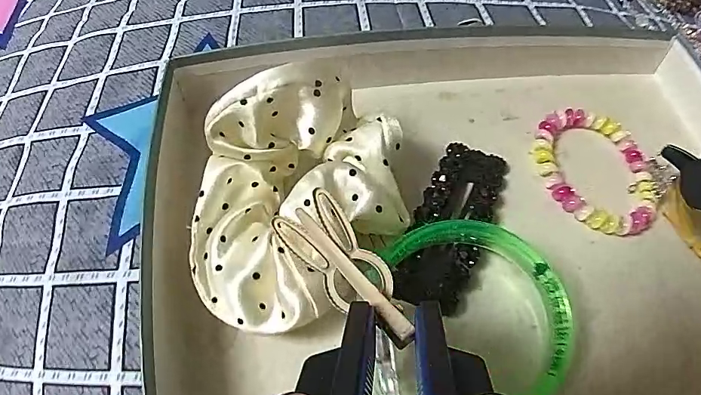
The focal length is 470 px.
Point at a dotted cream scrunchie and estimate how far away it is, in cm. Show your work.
Position in the image: (287, 134)
Edge pixels: (284, 331), (321, 67)
Span in pixels = sqrt((321 - 284)**2 + (331 - 67)**2) = 267 px
Physical span ~ 9.2 cm
Distance = focal length * physical span / span in pixels = 470 * 9.2 / 267 = 16.2 cm
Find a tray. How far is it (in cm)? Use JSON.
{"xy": [682, 353], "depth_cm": 16.5}
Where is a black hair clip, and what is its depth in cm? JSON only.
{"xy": [468, 179], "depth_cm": 19.5}
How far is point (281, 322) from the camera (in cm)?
14.4
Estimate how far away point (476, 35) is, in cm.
21.7
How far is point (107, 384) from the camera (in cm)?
14.1
